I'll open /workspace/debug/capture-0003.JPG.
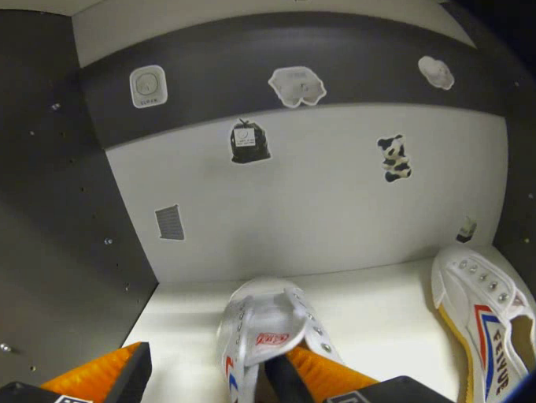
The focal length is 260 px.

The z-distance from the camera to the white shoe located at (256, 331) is 0.138 m.
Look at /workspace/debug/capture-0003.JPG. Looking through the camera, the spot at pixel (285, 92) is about 0.207 m away.
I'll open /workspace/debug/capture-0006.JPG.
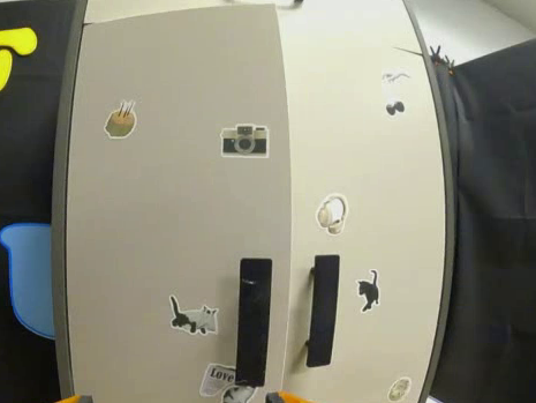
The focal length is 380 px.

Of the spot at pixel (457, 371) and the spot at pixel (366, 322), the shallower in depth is the spot at pixel (366, 322).
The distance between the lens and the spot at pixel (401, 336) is 0.457 m.
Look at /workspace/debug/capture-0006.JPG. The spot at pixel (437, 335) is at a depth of 0.472 m.
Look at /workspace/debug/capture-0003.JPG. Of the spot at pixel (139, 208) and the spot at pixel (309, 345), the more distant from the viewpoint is the spot at pixel (139, 208).
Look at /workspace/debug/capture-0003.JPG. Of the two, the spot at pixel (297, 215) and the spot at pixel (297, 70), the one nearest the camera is the spot at pixel (297, 70).
